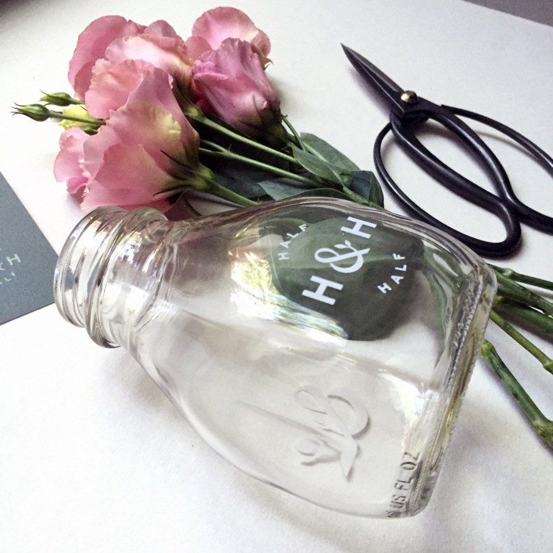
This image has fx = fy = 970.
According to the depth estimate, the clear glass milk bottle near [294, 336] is 12.5 inches from the camera.
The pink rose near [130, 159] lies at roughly 14.2 inches from the camera.
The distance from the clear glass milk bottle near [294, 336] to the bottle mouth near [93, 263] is 2.9 inches.
